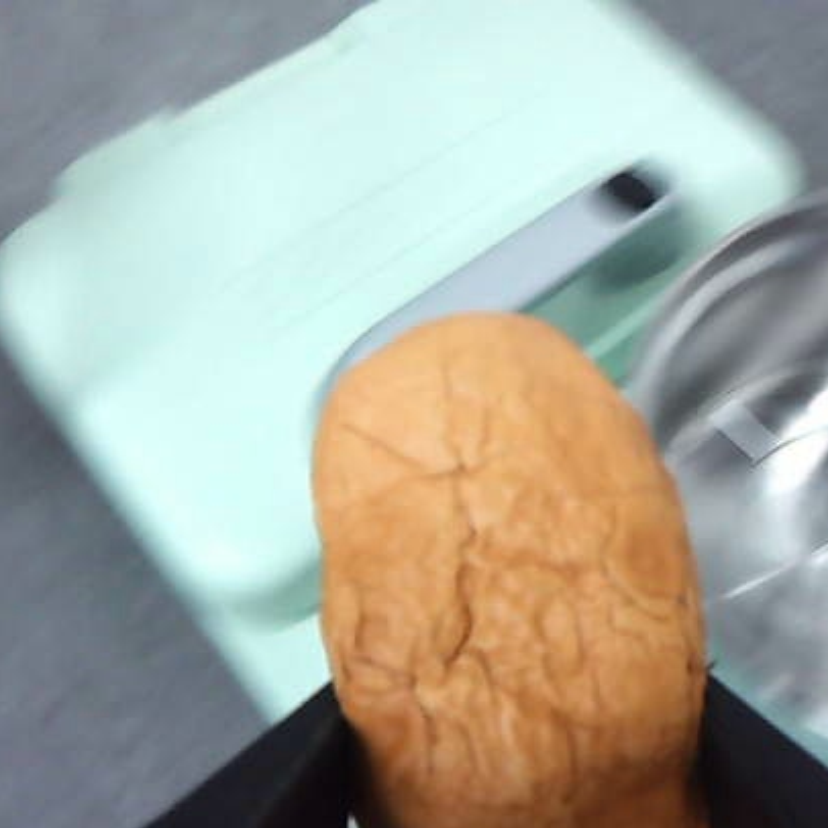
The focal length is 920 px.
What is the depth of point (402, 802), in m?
0.102
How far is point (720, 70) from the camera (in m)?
0.491
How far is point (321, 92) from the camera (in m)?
0.351
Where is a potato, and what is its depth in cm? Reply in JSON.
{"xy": [512, 610], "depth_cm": 10.3}
